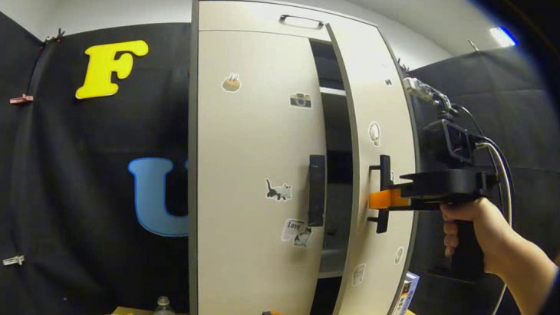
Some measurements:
### Would you say the point at (107, 39) lies more than 430 mm from where the camera is? Write 1 for yes and 0 for no.
1

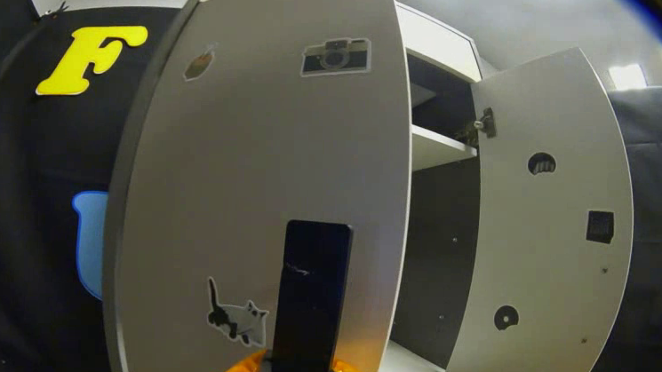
### Would you say the point at (377, 262) lies more than 300 mm from where the camera is? Write 1 for yes and 0 for no.
0

